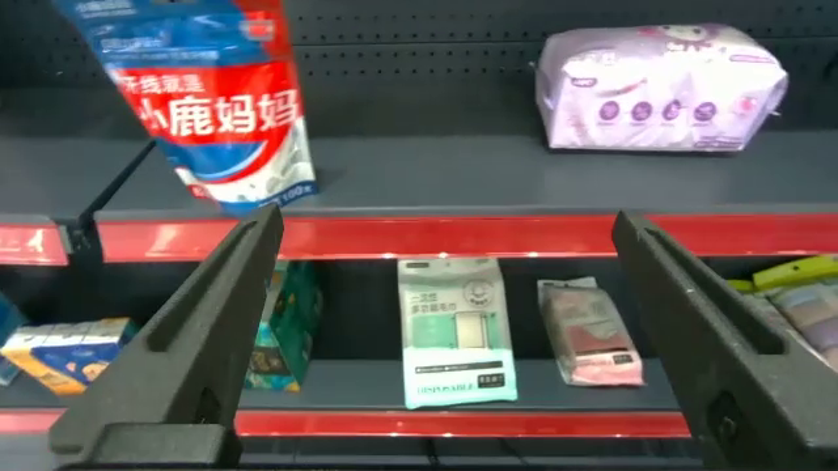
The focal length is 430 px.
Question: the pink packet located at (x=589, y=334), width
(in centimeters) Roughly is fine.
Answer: 13

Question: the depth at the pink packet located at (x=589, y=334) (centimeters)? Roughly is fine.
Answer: 74

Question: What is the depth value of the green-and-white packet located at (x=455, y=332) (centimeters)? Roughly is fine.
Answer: 72

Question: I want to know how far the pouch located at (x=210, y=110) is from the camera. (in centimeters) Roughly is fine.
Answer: 35

